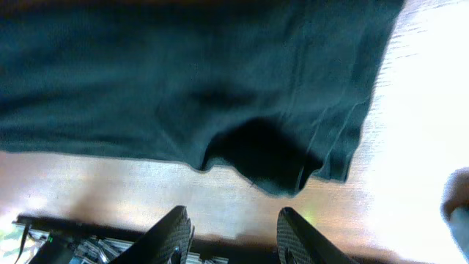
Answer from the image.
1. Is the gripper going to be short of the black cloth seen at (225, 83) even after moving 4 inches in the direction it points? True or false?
False.
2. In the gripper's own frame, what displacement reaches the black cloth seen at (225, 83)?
Left: 0.2 inches, up: 1.6 inches, forward: 2.4 inches.
